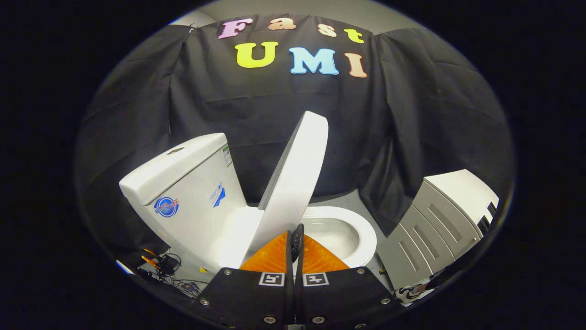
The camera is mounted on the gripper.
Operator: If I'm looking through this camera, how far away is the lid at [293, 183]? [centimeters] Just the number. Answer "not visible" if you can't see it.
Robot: 13.7
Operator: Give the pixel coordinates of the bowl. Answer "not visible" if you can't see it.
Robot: [341, 231]
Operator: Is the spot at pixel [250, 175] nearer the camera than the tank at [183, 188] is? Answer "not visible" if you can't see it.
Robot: no
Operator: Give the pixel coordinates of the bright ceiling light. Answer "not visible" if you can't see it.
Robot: not visible
